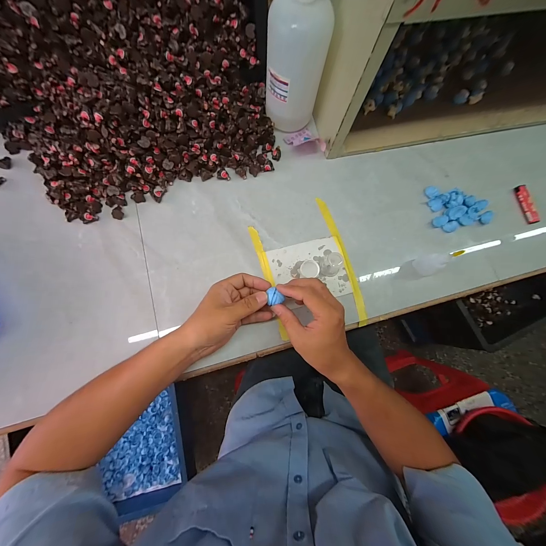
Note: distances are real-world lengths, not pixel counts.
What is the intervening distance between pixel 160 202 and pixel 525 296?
111.3cm

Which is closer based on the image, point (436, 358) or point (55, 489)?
point (55, 489)

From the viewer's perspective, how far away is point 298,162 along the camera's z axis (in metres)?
0.45

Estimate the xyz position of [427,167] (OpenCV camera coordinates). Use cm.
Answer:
(30.6, -20.9, 45.5)

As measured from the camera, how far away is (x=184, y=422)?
0.95 metres

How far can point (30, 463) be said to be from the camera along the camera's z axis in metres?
0.27

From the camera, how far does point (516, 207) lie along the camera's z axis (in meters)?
0.44

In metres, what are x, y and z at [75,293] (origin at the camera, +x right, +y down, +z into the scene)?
(-0.321, 0.033, 0.373)

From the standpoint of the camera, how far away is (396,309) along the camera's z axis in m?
0.39

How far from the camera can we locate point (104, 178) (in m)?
0.40

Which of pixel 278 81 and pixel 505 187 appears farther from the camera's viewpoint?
pixel 505 187

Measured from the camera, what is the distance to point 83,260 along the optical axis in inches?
15.10

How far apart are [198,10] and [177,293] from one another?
46.4 cm

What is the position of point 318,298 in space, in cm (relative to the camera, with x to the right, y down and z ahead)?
(5.9, 3.3, 29.5)

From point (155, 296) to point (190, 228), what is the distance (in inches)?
5.12

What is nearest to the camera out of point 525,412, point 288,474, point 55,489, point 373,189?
point 55,489

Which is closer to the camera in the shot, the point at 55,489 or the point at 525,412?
the point at 55,489

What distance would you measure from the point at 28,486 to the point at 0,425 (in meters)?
0.15

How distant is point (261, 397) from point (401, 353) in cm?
78.5

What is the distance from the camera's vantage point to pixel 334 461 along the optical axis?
375mm

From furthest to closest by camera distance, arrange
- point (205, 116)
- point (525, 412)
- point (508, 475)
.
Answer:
point (525, 412)
point (508, 475)
point (205, 116)

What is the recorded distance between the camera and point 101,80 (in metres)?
0.36

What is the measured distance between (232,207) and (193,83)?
20.8cm
